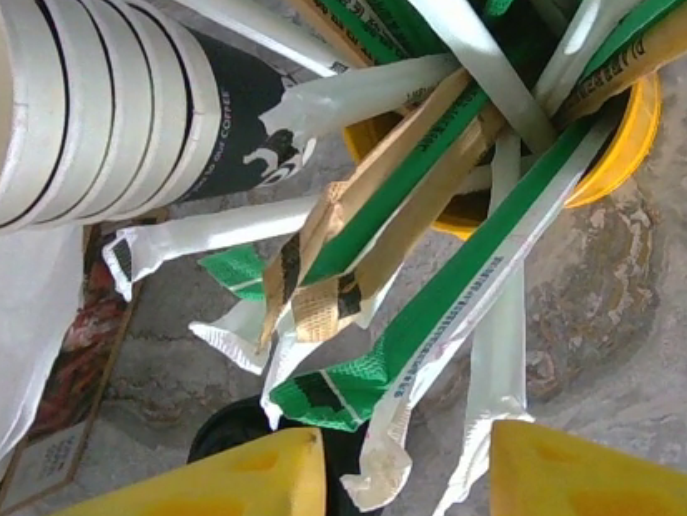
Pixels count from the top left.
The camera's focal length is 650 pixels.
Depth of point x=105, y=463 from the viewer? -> 0.444 meters.
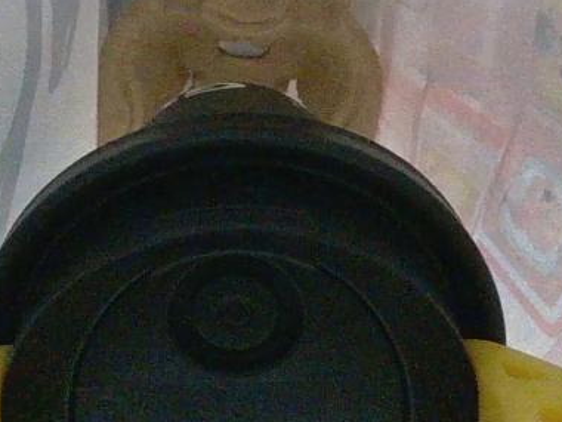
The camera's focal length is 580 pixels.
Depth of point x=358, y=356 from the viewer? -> 0.082 meters.
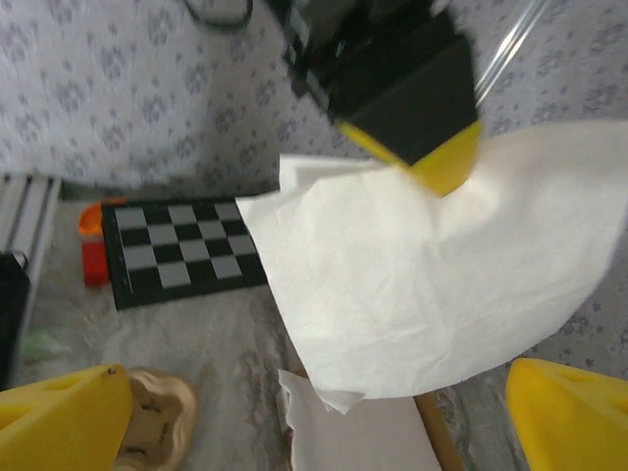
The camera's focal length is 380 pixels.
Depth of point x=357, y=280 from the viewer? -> 0.214 meters.
